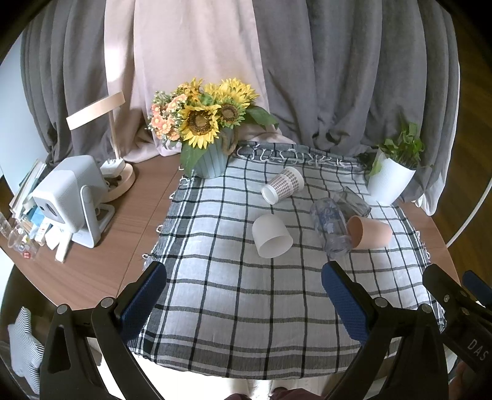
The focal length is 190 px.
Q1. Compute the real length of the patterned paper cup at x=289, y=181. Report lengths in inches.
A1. About 4.3 in.

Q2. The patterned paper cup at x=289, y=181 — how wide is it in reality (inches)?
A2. About 2.3 in.

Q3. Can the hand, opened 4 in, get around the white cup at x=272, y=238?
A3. Yes.

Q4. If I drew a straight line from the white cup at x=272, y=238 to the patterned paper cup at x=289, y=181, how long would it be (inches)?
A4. About 7.2 in.

